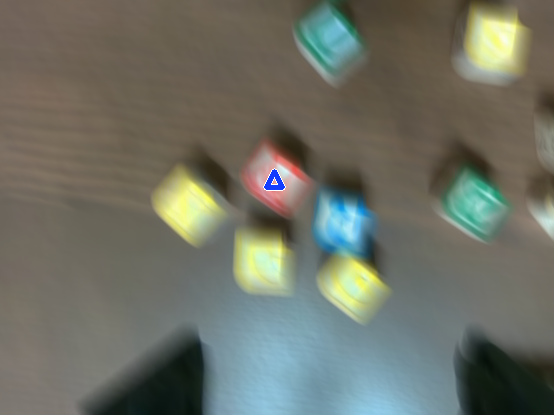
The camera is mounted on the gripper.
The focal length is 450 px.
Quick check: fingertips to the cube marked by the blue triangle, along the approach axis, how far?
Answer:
Around 0.185 meters to go.
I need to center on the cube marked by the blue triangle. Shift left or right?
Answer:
Left!
